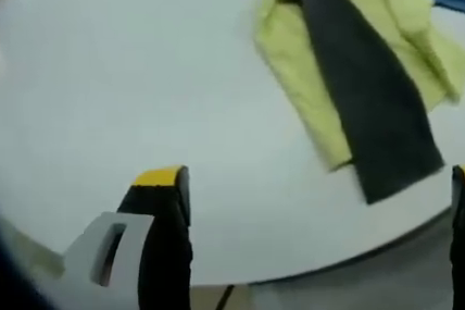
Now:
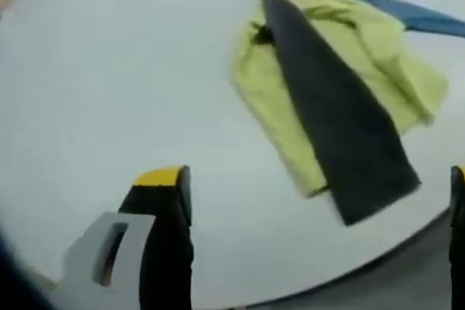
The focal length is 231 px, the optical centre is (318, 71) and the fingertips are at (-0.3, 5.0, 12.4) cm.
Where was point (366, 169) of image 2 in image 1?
[392, 143]
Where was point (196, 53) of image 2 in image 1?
[216, 10]
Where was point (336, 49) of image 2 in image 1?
[365, 15]
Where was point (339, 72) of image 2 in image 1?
[368, 38]
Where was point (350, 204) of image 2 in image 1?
[373, 181]
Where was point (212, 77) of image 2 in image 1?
[232, 35]
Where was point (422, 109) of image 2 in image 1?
[448, 86]
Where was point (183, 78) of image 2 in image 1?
[200, 36]
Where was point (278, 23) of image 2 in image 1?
out of view
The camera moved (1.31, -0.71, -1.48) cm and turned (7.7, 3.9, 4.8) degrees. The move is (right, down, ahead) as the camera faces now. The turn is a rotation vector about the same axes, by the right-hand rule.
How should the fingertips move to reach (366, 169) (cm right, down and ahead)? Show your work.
In image 1: (392, 143)
Lens distortion: too large to triangulate
Depth by eye ≈ 20.0 cm
Right of the camera ≈ 4.5 cm
Down from the camera ≈ 9.2 cm
Offset = (right, down, depth) - fingertips = (4.5, 9.2, 20.0) - (-0.3, 5.0, 12.4) = (4.8, 4.2, 7.6) cm
Between the fingers? no
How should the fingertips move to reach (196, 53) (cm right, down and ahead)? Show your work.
In image 1: (216, 10)
Lens distortion: too large to triangulate
Depth by eye ≈ 27.7 cm
Right of the camera ≈ -16.4 cm
Down from the camera ≈ -2.3 cm
Offset = (right, down, depth) - fingertips = (-16.4, -2.3, 27.7) - (-0.3, 5.0, 12.4) = (-16.1, -7.3, 15.3) cm
Between the fingers? no
